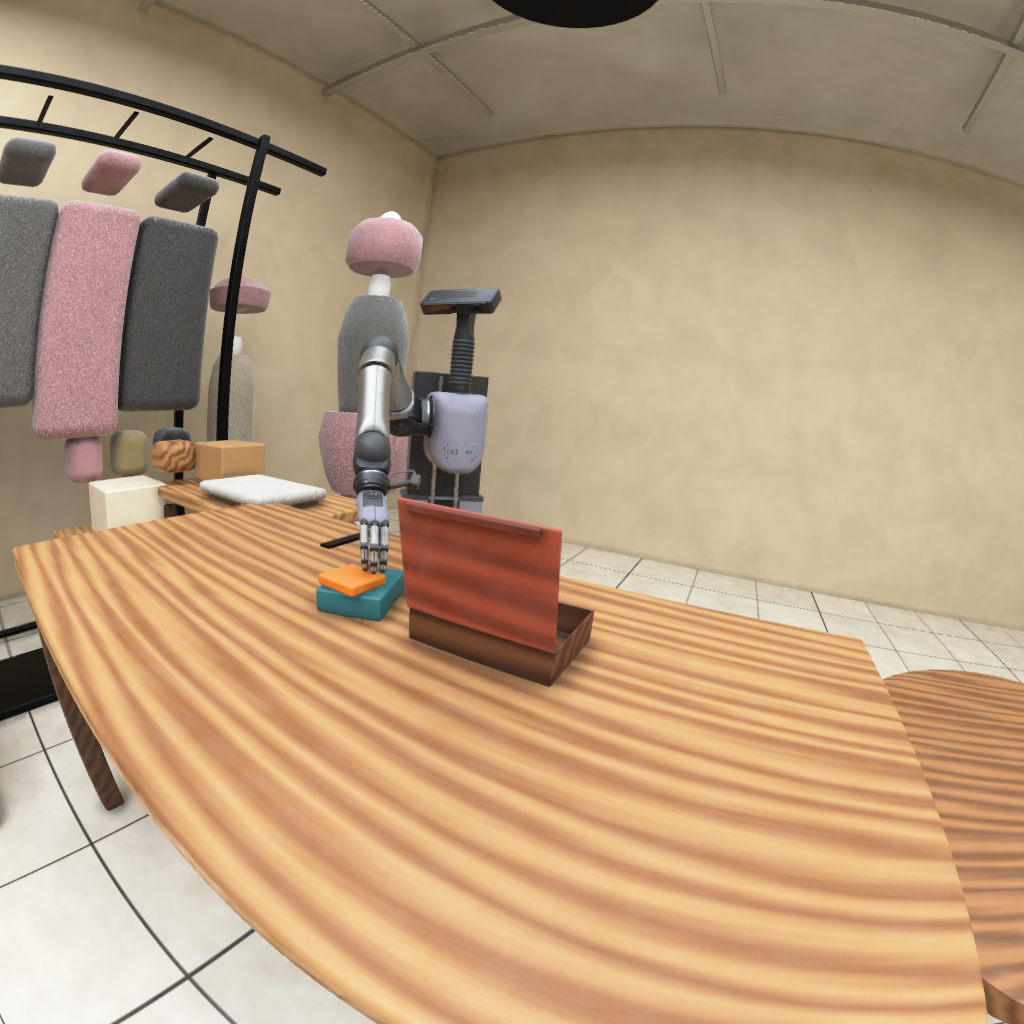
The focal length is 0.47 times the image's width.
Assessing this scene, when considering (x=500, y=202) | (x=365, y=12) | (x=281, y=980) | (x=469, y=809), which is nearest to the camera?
(x=469, y=809)

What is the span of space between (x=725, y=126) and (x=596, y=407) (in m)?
2.962

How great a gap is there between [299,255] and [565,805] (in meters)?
4.082

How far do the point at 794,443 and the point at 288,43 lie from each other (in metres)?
5.099

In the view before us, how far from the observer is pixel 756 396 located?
339.4cm

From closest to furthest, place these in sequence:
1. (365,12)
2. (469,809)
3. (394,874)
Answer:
1. (394,874)
2. (469,809)
3. (365,12)

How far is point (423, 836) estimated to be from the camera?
0.319 meters

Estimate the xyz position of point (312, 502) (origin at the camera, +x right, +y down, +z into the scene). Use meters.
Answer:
(-0.715, -0.034, 1.624)

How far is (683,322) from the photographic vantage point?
3.560 meters

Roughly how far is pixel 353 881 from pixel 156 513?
6.483 feet

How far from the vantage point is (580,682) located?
0.586 m

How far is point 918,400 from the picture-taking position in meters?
2.759

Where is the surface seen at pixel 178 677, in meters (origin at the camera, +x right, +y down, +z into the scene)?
(-0.402, 0.199, 0.459)

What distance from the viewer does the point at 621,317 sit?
12.417 ft

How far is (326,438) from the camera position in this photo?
232.6 centimetres

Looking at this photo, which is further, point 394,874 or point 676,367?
point 676,367

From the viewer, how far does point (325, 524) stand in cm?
121.4

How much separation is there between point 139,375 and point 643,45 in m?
3.821

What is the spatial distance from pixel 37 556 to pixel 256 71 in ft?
12.774

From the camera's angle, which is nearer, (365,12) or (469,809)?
(469,809)

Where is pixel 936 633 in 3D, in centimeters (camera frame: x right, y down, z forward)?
(315.1, 90.2, 250.6)

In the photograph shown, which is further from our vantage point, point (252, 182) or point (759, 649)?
point (252, 182)

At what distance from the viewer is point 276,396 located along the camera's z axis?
339.8cm
